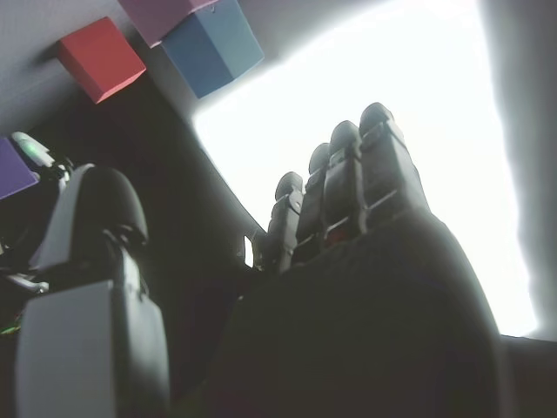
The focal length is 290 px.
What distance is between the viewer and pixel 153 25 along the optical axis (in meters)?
0.21

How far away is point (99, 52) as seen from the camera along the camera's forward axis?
311mm

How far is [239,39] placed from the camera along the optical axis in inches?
9.16

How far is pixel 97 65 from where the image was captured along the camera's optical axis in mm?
312

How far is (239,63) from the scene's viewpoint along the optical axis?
9.15 inches

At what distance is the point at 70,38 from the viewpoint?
0.29 metres

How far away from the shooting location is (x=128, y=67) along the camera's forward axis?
33.1 centimetres

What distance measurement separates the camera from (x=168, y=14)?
201mm

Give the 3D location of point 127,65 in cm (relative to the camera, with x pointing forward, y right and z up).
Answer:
(33.0, -19.8, 18.2)

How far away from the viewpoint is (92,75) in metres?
0.31
